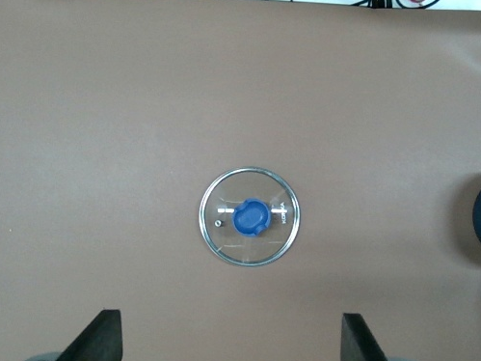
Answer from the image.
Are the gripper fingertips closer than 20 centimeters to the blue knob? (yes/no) No
